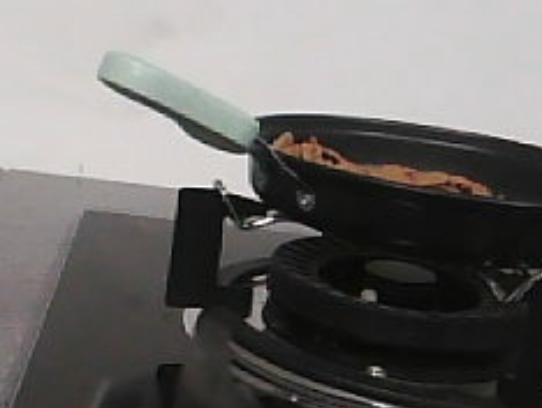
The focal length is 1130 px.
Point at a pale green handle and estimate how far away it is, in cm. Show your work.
Pixel: (177, 100)
Endpoints: (99, 63), (254, 142)
Apparent size = sqrt((254 - 99)^2 + (142 - 63)^2) = 174 px
Physical size: about 6.2 cm
Distance = focal length * physical size / apparent size = 1130 * 6.2 / 174 = 40.3 cm
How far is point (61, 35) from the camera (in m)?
0.73
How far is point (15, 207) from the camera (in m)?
0.67
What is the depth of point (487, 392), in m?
0.43
